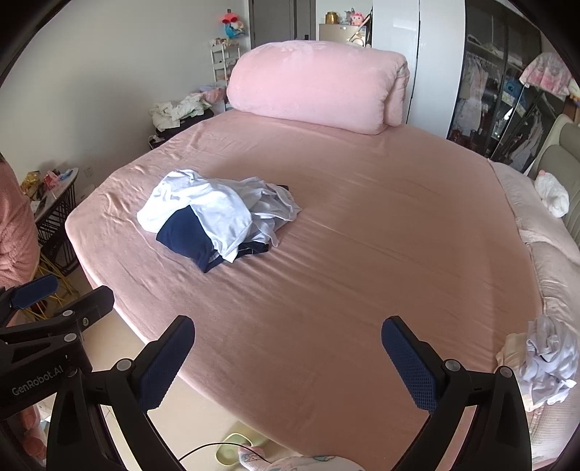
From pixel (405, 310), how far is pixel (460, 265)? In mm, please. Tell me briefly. Straight-line distance, pixel (405, 310) to pixel (460, 265): 184 millimetres.
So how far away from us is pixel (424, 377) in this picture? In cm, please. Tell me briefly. From the lens, pixel (424, 377) is about 6.2 centimetres away.
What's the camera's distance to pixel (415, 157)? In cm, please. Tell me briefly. From where the picture was taken, pixel (415, 157) is about 64.8 centimetres away.
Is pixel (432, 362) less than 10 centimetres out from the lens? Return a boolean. true
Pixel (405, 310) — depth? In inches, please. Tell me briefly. The z-distance from the camera to pixel (405, 310) is 12.6 inches.
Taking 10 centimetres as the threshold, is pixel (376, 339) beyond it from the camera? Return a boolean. true
